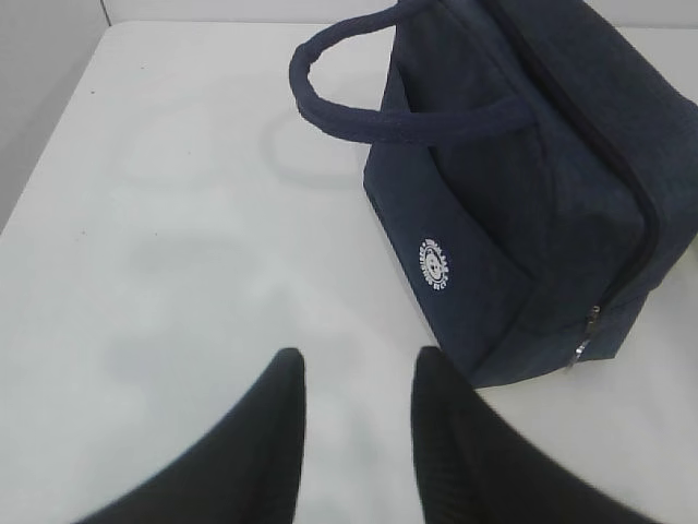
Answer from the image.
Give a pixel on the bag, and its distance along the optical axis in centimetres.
column 524, row 186, 26.8 cm
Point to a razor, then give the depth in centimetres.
I can't find the razor in this picture.
